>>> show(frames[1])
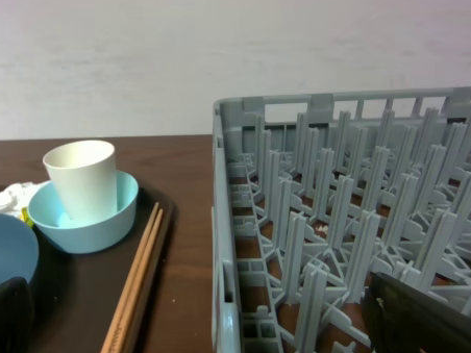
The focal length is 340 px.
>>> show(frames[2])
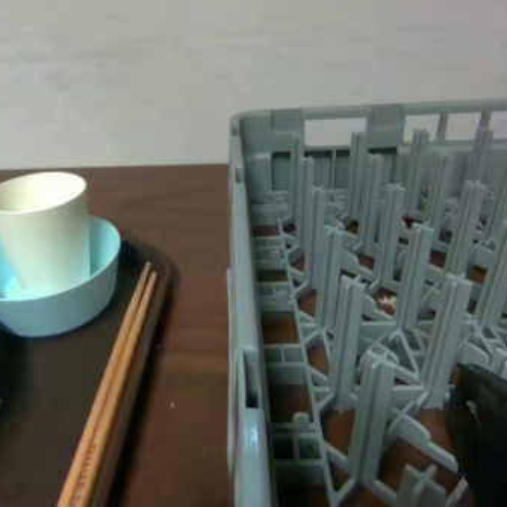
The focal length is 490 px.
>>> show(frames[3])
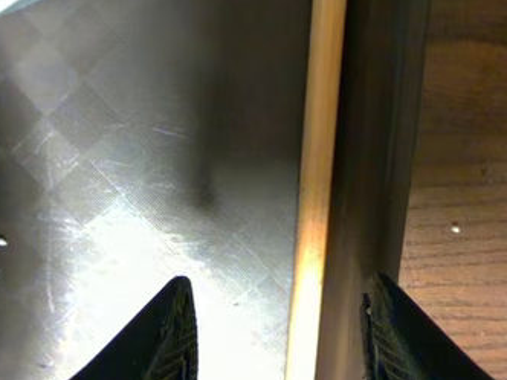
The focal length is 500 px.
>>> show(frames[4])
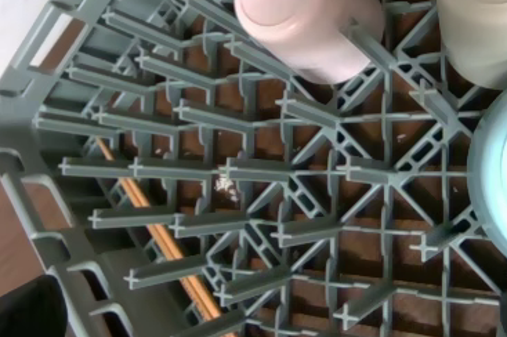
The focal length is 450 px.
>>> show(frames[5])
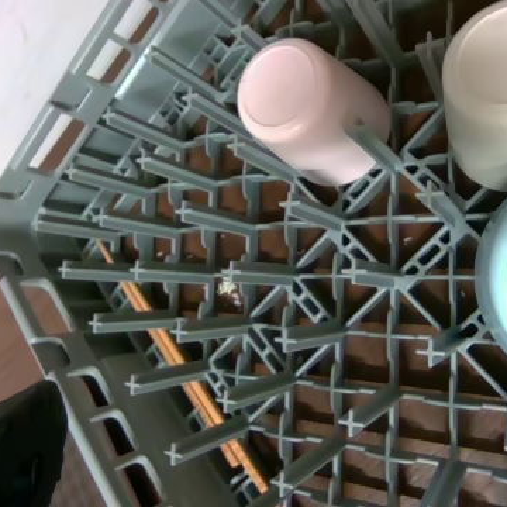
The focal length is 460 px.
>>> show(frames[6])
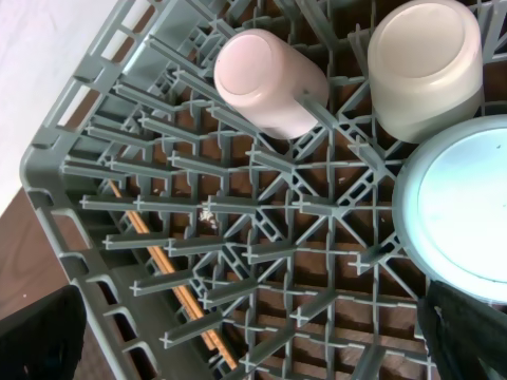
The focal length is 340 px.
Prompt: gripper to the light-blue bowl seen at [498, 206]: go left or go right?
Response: Easy: right.

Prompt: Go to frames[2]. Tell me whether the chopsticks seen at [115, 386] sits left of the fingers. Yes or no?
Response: Yes.

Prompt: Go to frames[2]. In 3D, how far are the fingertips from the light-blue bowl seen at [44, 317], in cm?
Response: Estimated at 26.9 cm.

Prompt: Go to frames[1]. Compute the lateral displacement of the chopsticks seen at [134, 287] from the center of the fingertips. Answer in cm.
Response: 5.3 cm left, more or less.

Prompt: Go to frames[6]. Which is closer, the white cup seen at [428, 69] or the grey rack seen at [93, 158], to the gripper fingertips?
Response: Pretty sure it's the white cup.

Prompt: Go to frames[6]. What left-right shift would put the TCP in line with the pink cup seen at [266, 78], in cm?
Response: Looks like 1.2 cm right.

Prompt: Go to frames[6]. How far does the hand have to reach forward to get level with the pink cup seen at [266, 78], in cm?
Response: That'd be 17.4 cm.

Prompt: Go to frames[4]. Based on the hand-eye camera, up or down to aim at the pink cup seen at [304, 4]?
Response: Up, in the camera frame.

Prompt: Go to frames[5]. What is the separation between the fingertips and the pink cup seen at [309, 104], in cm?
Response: The fingertips are 17.9 cm from the pink cup seen at [309, 104].

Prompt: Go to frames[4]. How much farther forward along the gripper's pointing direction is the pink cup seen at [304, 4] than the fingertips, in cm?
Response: About 17.4 cm, forward only.

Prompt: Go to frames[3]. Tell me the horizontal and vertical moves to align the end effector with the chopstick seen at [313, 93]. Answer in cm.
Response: 0.9 cm right and 3.5 cm up to line up with the chopstick seen at [313, 93].

